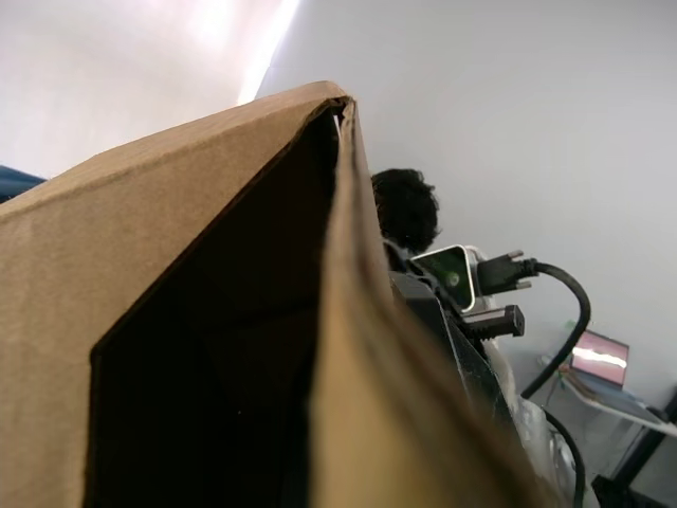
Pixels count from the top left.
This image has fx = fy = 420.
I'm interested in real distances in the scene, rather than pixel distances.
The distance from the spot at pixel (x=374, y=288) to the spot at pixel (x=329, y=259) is 0.8 cm.
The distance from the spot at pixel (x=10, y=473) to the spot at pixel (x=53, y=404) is 1.7 cm.
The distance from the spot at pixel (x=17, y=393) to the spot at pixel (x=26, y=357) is 0.6 cm.
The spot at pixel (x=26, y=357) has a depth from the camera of 6.8 cm.
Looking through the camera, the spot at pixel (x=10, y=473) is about 6.9 cm away.
